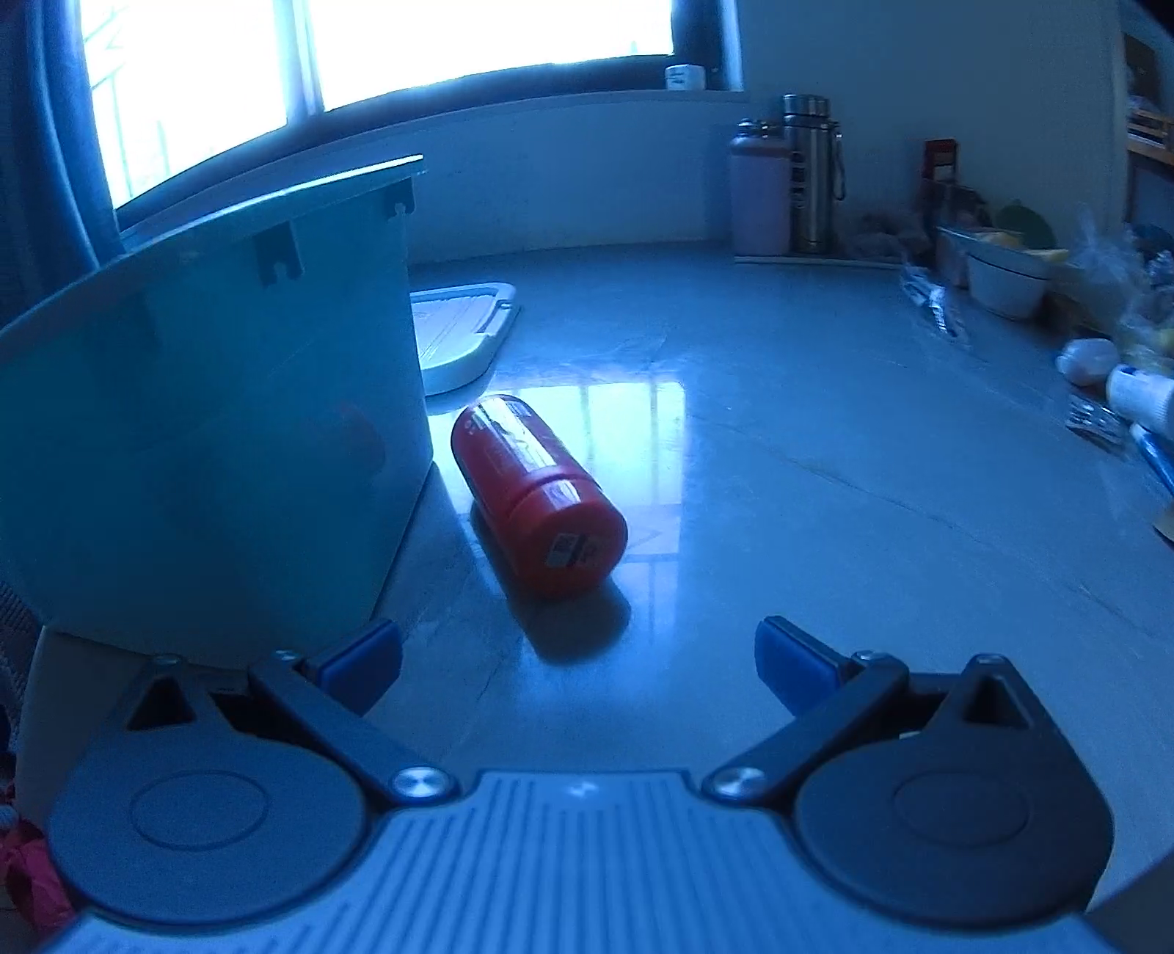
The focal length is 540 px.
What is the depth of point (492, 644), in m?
0.213
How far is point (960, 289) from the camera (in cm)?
54.8
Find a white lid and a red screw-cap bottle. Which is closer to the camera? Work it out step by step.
White lid: pixel (463, 338), depth ~ 43.6 cm
Red screw-cap bottle: pixel (540, 500), depth ~ 20.7 cm
Comparison: 20.7 < 43.6
Closer to the camera: red screw-cap bottle
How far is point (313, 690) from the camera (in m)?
0.073
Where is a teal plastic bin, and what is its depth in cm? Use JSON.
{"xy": [221, 441], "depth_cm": 12.3}
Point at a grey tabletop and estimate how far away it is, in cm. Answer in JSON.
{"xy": [844, 470], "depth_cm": 28.0}
